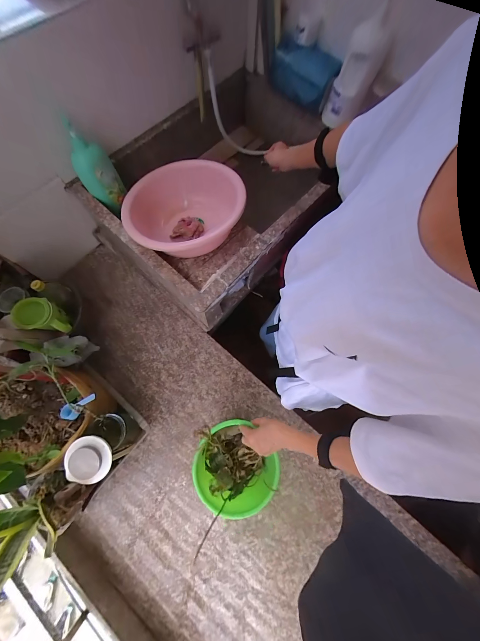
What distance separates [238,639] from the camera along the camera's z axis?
2.106ft

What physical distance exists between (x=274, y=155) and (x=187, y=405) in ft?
2.58

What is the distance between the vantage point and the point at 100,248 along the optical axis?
0.94 metres

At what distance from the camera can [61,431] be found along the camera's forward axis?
61.0 cm

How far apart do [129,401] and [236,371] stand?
1.213 feet

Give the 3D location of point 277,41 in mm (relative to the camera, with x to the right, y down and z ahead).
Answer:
(129, -972, 845)

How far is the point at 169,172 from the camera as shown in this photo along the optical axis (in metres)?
0.71

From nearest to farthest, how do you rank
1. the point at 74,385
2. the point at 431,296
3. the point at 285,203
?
the point at 431,296
the point at 74,385
the point at 285,203

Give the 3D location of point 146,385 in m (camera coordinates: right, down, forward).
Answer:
(-0.313, 0.218, 0.812)

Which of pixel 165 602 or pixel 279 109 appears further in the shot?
pixel 279 109

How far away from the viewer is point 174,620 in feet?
2.13

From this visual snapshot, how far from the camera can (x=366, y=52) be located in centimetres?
69.0

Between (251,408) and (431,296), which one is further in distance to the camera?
(251,408)

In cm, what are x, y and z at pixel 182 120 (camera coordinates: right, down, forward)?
(-19.5, -67.6, 81.9)

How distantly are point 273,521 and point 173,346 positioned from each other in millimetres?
620

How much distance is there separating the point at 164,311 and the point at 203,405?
360 millimetres

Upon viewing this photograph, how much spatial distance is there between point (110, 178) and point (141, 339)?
1.643 feet

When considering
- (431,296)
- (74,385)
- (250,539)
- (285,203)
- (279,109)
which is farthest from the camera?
(285,203)

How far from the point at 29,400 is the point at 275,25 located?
138.0 cm

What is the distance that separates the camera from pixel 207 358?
85.2 cm

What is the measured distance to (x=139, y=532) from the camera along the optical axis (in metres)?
0.70

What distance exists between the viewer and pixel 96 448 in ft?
1.93

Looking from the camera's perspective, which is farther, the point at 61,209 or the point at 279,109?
the point at 279,109
